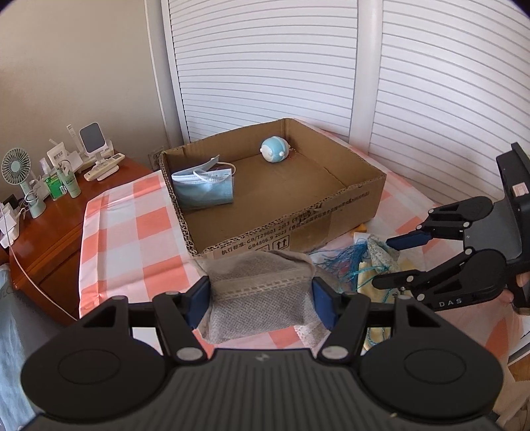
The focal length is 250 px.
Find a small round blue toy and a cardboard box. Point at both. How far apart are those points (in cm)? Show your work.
Small round blue toy: at (275, 149), depth ≈ 40.9 cm
Cardboard box: at (315, 184), depth ≈ 38.1 cm
Difference in the image plane ≈ 9.1 cm
Depth difference = 40.9 - 38.1 = 2.8 cm
Straight-line distance = sqrt(difference in the image plane^2 + depth difference^2) = sqrt(9.1^2 + 2.8^2) = 9.5 cm
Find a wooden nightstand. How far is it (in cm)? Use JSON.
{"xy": [54, 231], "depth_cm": 44.2}
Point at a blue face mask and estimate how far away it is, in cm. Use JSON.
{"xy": [197, 187], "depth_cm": 32.4}
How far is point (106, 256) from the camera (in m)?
0.310
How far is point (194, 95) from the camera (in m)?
0.837
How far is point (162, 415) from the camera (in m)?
0.037
